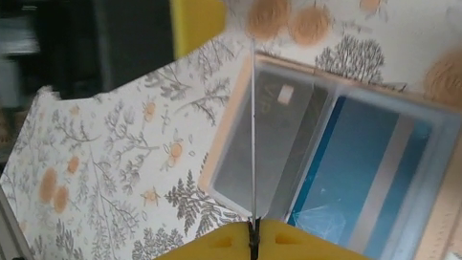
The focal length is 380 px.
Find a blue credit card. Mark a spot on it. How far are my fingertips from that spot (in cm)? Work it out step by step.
Where the fingertips would meet: at (253, 239), depth ≈ 9.3 cm
Blue credit card: at (376, 150), depth ≈ 19.3 cm
Ahead = object depth - fingertip depth = 19.3 - 9.3 = 10.0 cm
Right of the fingertips ≈ 6.5 cm
Down from the fingertips ≈ -0.8 cm
Distance = √(ahead² + right² + down²) = √(10.0² + 6.5² + (-0.8)²) = 12.0 cm
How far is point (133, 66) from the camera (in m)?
0.166
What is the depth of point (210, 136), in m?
0.284
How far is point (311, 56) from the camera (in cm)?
24.5
